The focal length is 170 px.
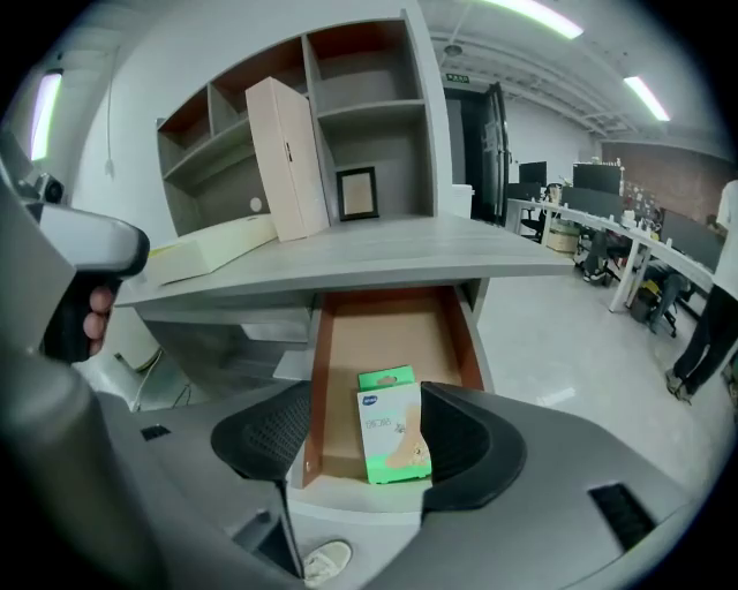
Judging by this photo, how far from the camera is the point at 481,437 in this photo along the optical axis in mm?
44

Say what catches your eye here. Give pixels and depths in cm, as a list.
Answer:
- grey desk [346,258]: 15.6 cm
- open wooden drawer [336,382]: 20.5 cm

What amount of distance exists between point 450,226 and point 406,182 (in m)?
0.286

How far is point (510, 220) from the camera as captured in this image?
92.31 inches

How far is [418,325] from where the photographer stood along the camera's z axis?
0.775ft

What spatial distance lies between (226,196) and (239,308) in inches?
23.04

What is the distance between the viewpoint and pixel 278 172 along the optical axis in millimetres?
249

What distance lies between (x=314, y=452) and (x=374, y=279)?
0.611ft

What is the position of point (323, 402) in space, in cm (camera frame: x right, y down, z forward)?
(-5.3, 12.9, 18.3)

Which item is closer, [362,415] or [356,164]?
[362,415]

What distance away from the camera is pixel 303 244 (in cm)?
25.1

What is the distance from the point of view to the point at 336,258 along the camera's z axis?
0.159 meters

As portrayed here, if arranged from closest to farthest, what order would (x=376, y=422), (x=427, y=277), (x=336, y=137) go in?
(x=427, y=277)
(x=376, y=422)
(x=336, y=137)

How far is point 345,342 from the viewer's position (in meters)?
0.234

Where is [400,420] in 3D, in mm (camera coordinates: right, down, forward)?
(33, 129, 153)

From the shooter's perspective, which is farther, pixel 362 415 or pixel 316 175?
pixel 316 175

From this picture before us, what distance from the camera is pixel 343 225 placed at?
1.323 feet

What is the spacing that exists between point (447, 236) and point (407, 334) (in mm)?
137
